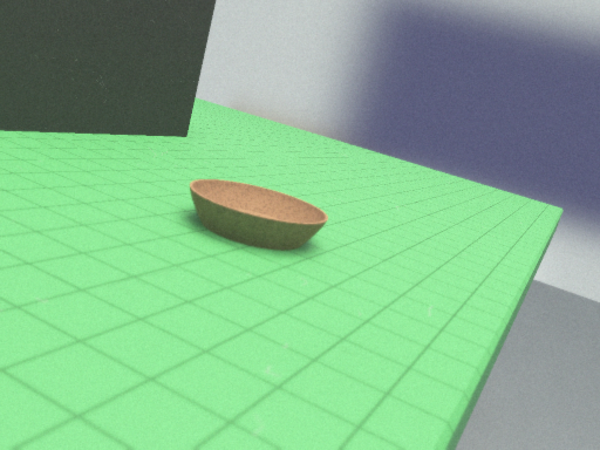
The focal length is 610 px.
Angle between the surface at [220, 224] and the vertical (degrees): 33
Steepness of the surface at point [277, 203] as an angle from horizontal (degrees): 63
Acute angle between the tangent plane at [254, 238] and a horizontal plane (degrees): 55
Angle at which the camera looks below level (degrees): 13
